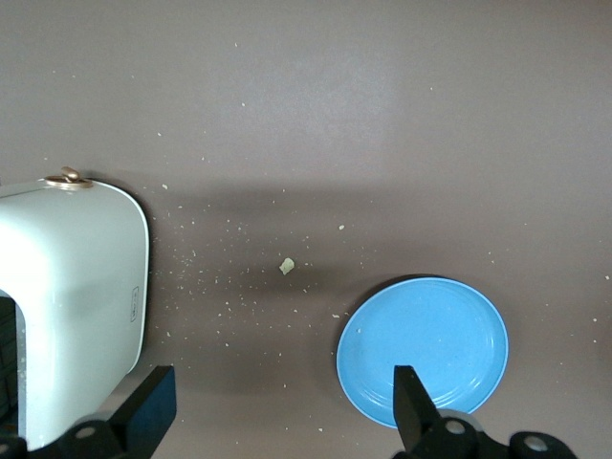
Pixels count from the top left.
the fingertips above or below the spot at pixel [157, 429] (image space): Above
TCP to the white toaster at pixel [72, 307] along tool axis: 10.9 cm
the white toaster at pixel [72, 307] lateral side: Left
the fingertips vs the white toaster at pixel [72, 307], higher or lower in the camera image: Lower
